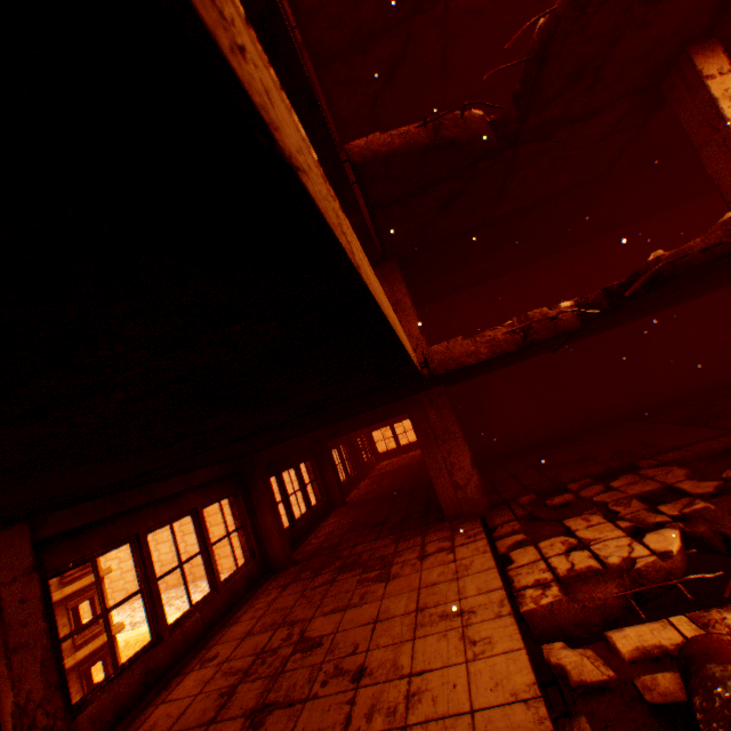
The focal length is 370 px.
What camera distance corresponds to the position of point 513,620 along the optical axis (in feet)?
12.3

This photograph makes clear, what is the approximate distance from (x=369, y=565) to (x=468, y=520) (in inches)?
82.4

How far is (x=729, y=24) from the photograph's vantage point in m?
4.74

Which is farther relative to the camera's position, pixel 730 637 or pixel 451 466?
pixel 451 466

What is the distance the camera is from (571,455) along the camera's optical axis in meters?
9.10

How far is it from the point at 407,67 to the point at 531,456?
988 centimetres

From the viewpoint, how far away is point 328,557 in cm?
782

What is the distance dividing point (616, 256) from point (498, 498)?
9.44 meters

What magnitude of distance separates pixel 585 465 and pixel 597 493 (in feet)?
5.84

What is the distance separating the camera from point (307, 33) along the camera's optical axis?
19.6ft

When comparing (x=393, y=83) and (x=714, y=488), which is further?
(x=393, y=83)

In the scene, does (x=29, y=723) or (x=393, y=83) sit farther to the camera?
(x=393, y=83)

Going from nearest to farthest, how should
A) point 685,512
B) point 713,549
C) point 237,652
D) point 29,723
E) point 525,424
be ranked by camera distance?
point 29,723 → point 713,549 → point 685,512 → point 237,652 → point 525,424

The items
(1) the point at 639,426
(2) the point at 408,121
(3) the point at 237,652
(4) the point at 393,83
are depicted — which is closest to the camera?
(3) the point at 237,652

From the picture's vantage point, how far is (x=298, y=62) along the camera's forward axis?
334cm

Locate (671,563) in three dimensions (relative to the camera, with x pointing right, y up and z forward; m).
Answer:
(3.43, -2.23, 4.11)

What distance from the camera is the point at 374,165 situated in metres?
4.99

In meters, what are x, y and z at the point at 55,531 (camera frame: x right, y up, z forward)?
(-3.68, -1.97, 4.33)

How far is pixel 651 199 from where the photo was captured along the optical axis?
10289mm

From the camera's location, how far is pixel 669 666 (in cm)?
282

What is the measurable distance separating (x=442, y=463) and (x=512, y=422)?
5.56 m

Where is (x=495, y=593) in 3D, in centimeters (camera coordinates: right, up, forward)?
(154, -271, 435)

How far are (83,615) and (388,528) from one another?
2448 inches
